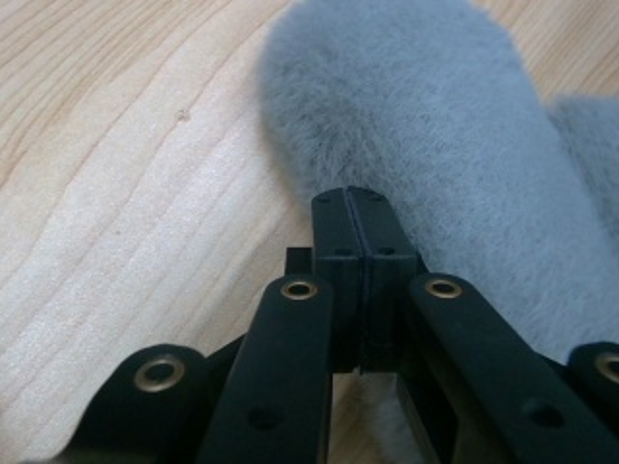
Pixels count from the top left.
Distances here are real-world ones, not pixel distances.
As the crow flies, the point at 370,68 to the point at 310,145 is 33 mm.
From the lens, the point at 370,68 is about 126 mm away.
Looking at the point at 480,66 and the point at 33,418, what sits nearer the lens is the point at 33,418.
The depth at the point at 254,238 is 118 mm.
